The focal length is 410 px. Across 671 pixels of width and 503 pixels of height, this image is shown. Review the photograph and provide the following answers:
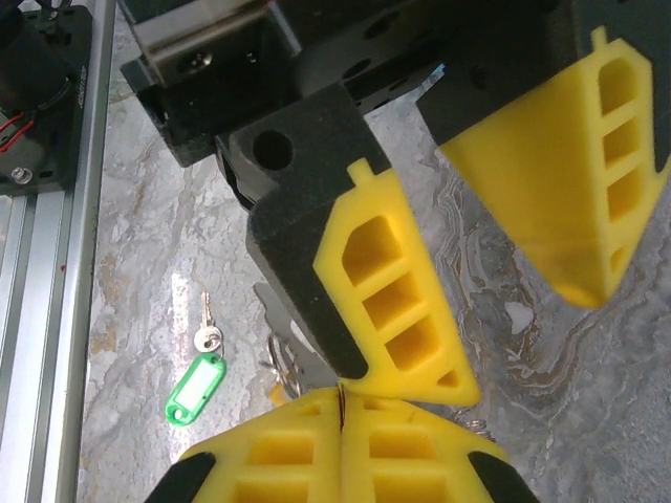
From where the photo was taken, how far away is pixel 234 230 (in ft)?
0.996

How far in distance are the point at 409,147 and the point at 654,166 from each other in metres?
0.241

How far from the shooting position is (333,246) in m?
0.068

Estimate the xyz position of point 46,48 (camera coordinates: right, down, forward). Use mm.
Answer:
(-227, -159, 317)

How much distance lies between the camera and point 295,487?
5.9 centimetres

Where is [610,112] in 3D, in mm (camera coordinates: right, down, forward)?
(58, -29, 85)

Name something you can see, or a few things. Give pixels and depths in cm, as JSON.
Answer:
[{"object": "table", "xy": [126, 272], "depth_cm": 29.4}]

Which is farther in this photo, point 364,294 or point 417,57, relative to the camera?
point 417,57

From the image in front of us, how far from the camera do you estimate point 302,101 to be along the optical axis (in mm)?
66

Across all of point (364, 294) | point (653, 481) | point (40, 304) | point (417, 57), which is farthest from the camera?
point (40, 304)

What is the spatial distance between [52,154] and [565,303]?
0.400 m

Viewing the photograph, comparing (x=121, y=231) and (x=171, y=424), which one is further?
(x=121, y=231)

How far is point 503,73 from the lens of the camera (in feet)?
0.303

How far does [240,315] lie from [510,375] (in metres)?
0.181

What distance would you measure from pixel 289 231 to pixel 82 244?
305mm

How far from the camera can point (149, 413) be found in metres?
0.259

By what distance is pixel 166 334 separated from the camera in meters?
0.277

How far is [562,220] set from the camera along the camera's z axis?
100mm
